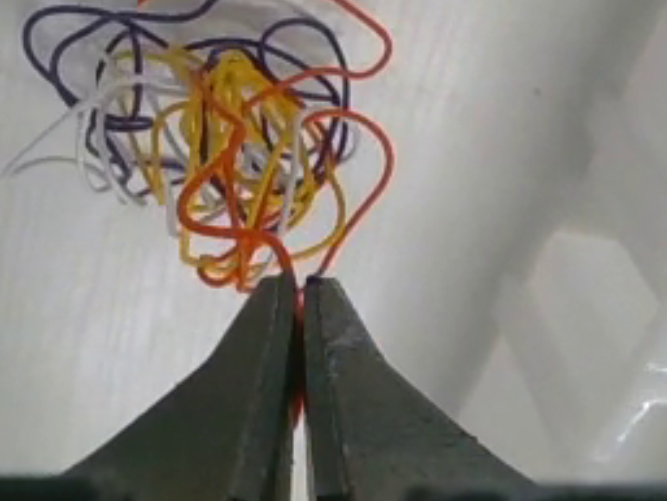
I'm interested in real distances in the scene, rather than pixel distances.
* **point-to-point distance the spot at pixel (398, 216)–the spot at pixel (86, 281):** 10 centimetres
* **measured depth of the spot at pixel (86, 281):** 31 centimetres
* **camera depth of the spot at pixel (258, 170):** 28 centimetres
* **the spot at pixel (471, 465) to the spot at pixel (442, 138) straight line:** 23 centimetres
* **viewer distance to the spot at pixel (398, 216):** 32 centimetres
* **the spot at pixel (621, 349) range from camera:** 28 centimetres
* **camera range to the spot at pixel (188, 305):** 33 centimetres
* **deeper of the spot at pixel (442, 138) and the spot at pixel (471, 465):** the spot at pixel (442, 138)
